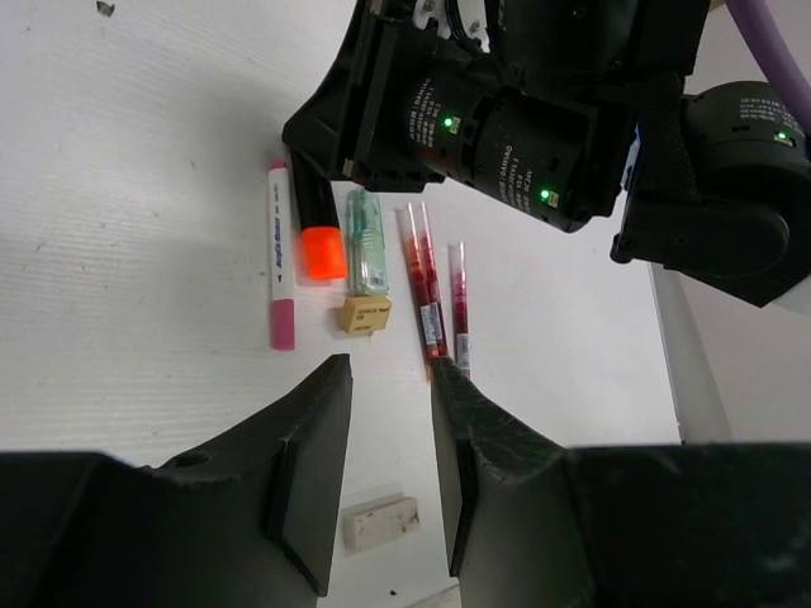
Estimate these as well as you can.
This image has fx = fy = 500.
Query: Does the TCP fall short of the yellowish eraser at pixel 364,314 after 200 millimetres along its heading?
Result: no
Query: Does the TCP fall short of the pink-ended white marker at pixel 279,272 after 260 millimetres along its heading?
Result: no
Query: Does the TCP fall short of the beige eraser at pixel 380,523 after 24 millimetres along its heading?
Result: no
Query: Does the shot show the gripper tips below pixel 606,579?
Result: no
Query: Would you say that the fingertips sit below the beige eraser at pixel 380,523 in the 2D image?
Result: no
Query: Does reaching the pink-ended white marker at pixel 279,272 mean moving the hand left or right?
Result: left
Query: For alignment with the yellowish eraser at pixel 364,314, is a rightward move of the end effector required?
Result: no
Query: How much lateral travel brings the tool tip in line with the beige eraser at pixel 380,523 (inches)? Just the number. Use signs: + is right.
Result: -0.5
